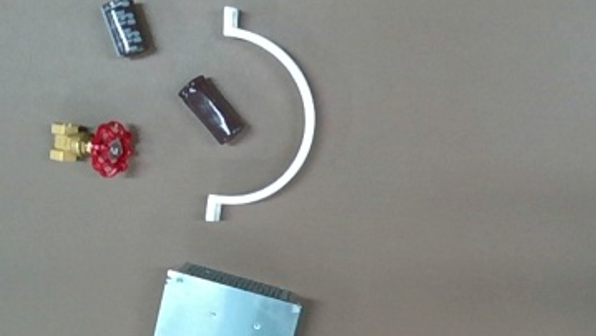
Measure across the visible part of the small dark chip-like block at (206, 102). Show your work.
True size ≈ 6.3 cm
Opposite edges: (189, 82), (234, 135)
Size in pixels = √((234 - 189)² + (135 - 82)²) = 70 px
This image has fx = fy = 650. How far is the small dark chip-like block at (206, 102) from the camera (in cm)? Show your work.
Depth = focal length · true size / size in pixels = 650 · 6.3 / 70 = 58.5 cm
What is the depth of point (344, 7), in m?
0.597
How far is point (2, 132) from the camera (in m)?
0.619
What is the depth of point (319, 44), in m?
0.603
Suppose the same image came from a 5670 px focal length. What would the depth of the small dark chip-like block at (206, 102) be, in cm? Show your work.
Depth = focal length · true size / size in pixels = 5670 · 6.3 / 70 = 510.3 cm
